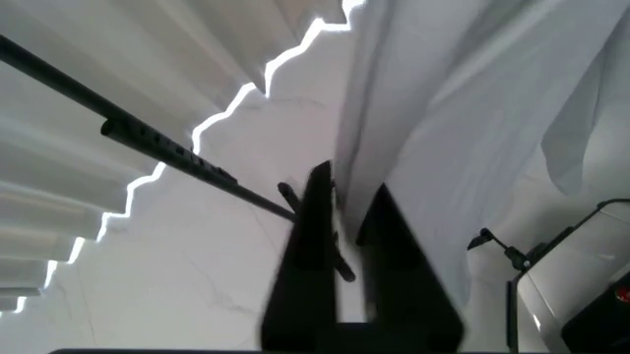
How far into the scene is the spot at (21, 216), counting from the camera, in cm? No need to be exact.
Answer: about 113 cm
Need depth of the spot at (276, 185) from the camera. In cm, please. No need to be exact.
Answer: about 116 cm
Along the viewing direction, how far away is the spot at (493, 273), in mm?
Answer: about 851 mm
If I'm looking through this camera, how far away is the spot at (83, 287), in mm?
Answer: about 1311 mm
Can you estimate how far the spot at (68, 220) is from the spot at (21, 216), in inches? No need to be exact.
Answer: about 6 in
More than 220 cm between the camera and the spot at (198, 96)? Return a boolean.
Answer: false
